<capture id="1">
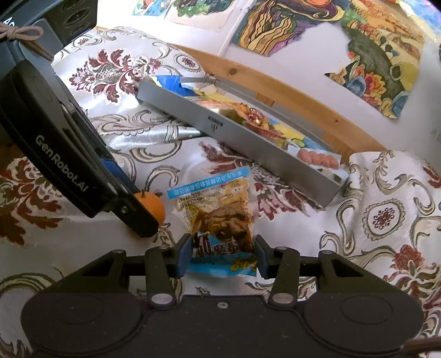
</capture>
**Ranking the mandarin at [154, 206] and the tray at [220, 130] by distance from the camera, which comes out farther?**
The tray.

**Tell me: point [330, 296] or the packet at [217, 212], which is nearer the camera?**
Point [330, 296].

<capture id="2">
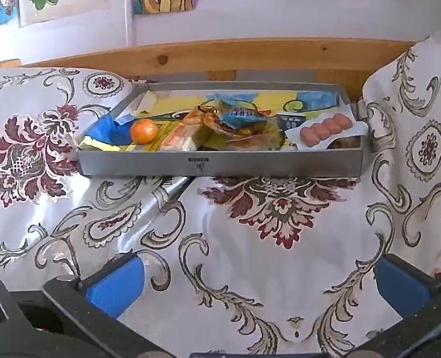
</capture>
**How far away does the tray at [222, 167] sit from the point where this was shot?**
40.5 cm.

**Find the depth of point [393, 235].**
30.7 cm.

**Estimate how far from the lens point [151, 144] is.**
47.3 cm.

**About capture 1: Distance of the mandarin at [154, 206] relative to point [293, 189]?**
16.3 cm.

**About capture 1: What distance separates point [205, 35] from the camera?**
52.4 cm.

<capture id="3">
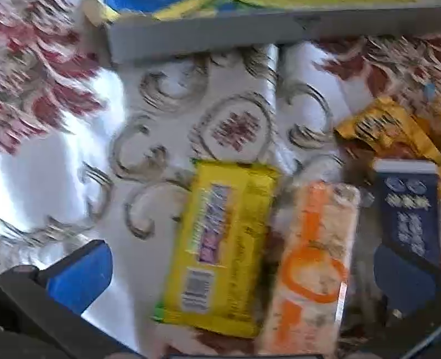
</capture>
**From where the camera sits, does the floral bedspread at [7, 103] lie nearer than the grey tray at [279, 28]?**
Yes.

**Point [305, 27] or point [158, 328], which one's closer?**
Point [158, 328].

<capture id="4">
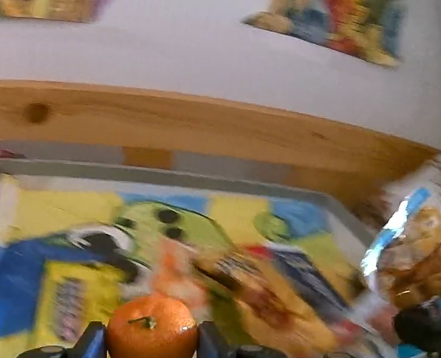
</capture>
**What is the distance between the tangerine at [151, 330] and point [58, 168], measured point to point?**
24.7 cm.

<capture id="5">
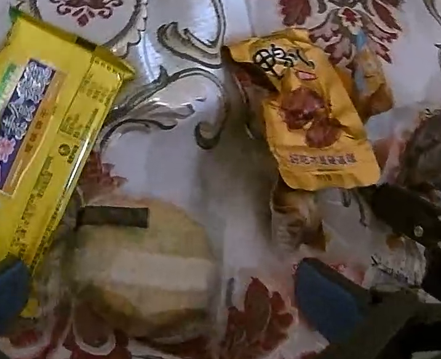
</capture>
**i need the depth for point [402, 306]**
9.0 cm.

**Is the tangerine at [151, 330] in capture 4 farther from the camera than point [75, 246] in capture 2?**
No.

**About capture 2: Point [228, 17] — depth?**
63.2 cm.

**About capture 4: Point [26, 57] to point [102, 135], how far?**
12.6 cm.

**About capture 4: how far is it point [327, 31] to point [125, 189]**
31.9 cm.

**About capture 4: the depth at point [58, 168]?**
34.0 cm.

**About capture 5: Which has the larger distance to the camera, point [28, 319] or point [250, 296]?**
Point [250, 296].

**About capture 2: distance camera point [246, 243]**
34.1 cm.

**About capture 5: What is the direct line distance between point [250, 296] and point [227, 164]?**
7.0 cm.

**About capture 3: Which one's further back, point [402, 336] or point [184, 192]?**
Point [184, 192].

